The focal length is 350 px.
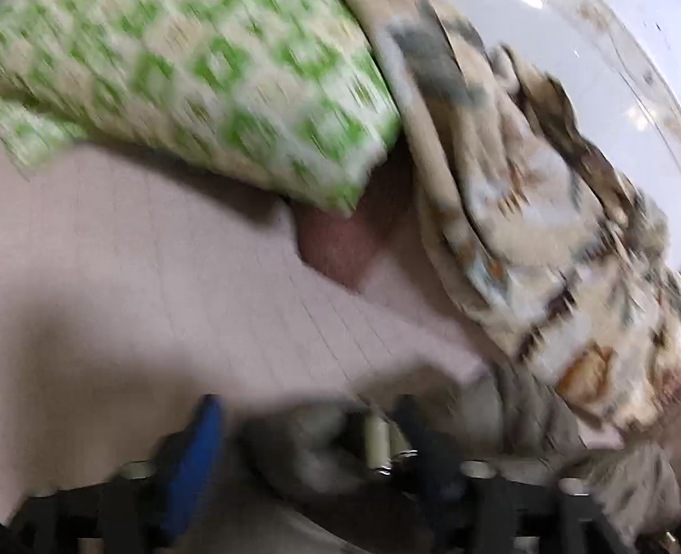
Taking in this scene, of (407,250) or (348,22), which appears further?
(407,250)

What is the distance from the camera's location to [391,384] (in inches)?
13.18

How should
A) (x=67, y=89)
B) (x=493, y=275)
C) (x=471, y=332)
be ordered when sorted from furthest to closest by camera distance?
(x=471, y=332) → (x=493, y=275) → (x=67, y=89)

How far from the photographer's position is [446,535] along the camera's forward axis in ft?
0.18

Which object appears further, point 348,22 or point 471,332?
point 471,332

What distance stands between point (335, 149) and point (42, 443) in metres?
0.28

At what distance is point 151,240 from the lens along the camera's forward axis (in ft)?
0.90

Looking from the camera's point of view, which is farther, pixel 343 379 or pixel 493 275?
pixel 493 275

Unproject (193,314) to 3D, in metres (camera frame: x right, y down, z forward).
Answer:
(-0.116, 0.028, 0.258)

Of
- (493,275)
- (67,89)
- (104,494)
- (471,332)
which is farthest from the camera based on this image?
(471,332)

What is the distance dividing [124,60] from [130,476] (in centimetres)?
29.1

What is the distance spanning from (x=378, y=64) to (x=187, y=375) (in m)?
0.28

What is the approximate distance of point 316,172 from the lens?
250mm

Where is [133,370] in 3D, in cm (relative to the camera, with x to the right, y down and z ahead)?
(-14.1, 6.2, 20.3)

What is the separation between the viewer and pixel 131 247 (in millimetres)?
259

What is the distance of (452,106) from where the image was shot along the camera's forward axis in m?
0.26

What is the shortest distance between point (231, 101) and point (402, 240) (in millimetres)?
225

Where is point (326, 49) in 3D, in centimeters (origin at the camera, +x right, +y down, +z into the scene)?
(-0.6, -16.8, 21.8)

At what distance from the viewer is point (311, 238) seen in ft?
1.29

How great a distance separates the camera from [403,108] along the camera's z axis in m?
0.26

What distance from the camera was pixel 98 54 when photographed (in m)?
0.20

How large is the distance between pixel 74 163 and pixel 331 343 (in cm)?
32.6

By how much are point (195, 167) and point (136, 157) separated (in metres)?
0.07
